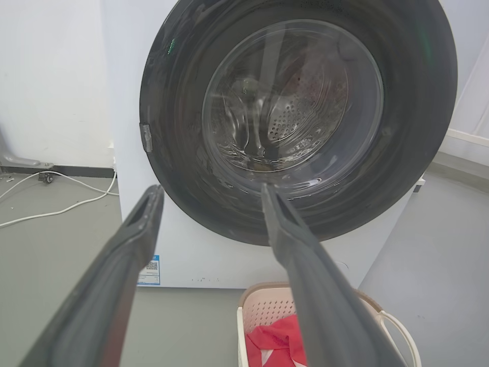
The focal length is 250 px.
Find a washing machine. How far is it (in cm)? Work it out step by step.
Position in the image: (288, 93)
Edges: (114, 143), (440, 143)
Size in the image = 440 − 114 = 326 px
Actual size ≈ 56.0 cm
Depth = focal length × actual size ÷ size in the image = 250 × 56.0 ÷ 326 = 42.9 cm
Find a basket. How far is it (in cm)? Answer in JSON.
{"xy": [266, 306], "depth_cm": 55.5}
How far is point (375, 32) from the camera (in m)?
0.347
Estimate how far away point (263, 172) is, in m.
0.525
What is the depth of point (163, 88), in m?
0.383
